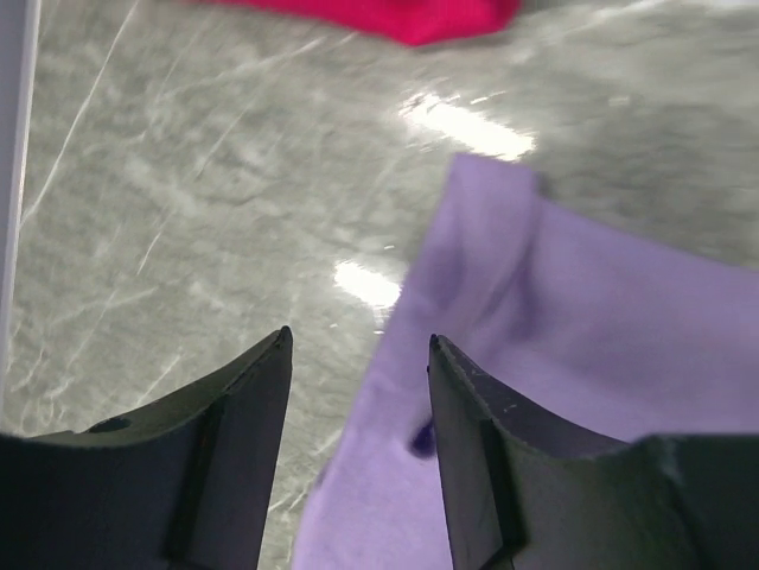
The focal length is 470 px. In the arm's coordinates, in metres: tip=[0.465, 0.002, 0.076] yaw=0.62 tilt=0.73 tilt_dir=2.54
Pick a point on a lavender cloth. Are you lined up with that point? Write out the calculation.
Lavender cloth: at (625, 333)
Where the gripper would land if it went straight down: (406, 301)
Error right in the picture ≈ 0.089 m
Error up in the picture ≈ -0.006 m
Picture right, in the arm's axes = (cos(yaw), sin(yaw)) = (cos(0.62), sin(0.62)) = (0.814, 0.581)
Picture up, in the arm's axes = (-sin(yaw), cos(yaw)) = (-0.581, 0.814)
Move = error right × picture right + error up × picture up = 0.089 × (0.814, 0.581) + (-0.006) × (-0.581, 0.814) = (0.076, 0.047) m
New position = tip + move = (0.465, 0.002) + (0.076, 0.047) = (0.541, 0.049) m
Length of the move = √(0.076² + 0.047²) = 0.089 m
Lined up (within 0.02 m)? 0.089 ≥ 0.02, so no
